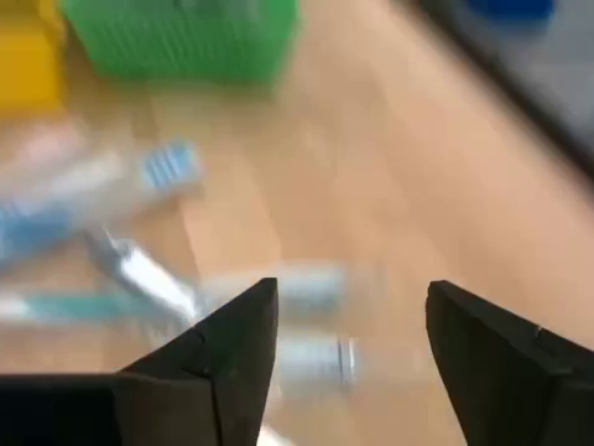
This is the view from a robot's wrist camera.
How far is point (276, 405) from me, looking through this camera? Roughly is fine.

Approximately 7 inches

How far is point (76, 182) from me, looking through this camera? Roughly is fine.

Approximately 9 inches

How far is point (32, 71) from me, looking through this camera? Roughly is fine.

Approximately 9 inches

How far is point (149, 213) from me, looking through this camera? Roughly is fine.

Approximately 9 inches

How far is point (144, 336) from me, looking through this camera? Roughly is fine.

Approximately 7 inches

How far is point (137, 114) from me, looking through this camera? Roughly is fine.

Approximately 11 inches

